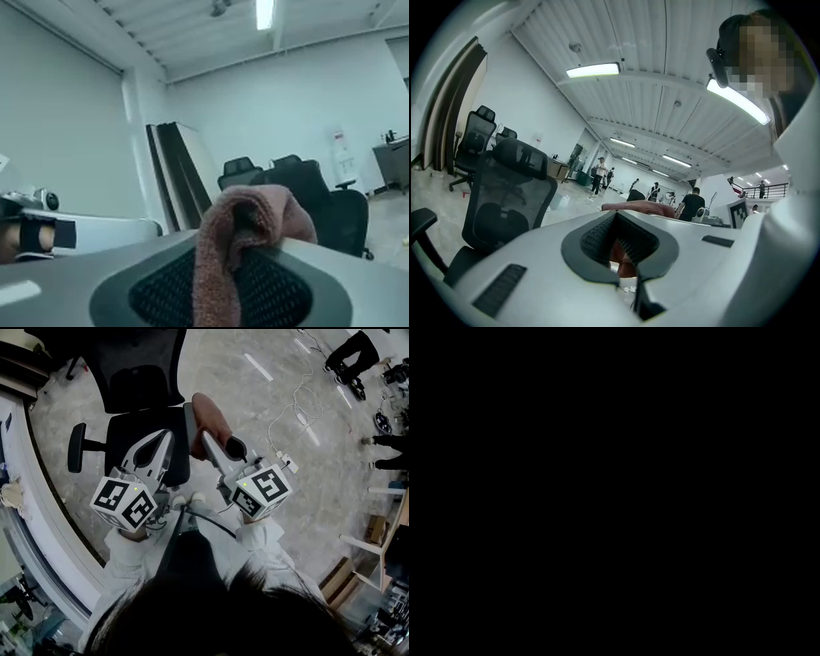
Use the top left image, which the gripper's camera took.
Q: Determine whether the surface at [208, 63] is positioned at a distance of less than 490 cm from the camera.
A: yep
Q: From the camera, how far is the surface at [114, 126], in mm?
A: about 2211 mm
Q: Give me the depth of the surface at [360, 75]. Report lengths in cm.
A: about 265.3 cm
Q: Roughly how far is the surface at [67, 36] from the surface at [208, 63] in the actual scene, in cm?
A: about 221.5 cm
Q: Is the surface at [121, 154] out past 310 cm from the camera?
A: nope
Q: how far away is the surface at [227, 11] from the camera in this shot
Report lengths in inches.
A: about 84.6 in
